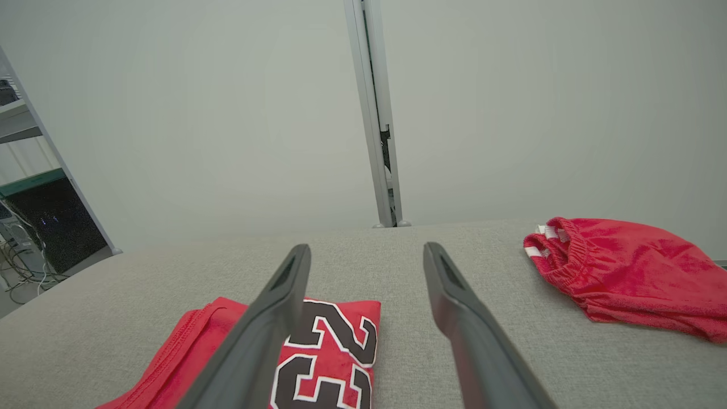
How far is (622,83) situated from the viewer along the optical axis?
53.7 centimetres

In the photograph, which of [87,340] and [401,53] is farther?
[401,53]

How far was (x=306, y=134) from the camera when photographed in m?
0.700

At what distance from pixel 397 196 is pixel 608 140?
47.5 centimetres

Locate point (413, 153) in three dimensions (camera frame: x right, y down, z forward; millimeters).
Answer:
(124, -122, 682)

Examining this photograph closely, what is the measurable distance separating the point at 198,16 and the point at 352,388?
0.783 metres

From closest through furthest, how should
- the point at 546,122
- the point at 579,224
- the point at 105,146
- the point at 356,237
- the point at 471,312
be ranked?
1. the point at 471,312
2. the point at 579,224
3. the point at 356,237
4. the point at 546,122
5. the point at 105,146

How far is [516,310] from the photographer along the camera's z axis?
0.267m

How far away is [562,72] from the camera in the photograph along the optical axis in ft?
1.816

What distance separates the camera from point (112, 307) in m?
0.414

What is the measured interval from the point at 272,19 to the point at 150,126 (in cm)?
43.4

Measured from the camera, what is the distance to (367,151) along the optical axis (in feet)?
2.301

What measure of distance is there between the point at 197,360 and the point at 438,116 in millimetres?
608

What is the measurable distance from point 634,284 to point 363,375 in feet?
0.834

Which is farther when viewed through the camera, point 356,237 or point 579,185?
point 579,185

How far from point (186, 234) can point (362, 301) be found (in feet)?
2.656

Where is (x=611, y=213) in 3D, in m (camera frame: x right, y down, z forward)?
(0.581, 0.023, 0.638)

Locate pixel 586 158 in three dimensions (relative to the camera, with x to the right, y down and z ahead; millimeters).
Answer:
(492, -101, 606)

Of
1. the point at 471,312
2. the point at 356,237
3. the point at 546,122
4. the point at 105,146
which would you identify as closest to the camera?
the point at 471,312

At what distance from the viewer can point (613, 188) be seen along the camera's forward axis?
2.025 feet

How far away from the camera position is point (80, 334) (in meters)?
0.363

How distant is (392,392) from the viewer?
21.7 cm

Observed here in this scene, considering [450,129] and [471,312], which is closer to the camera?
[471,312]
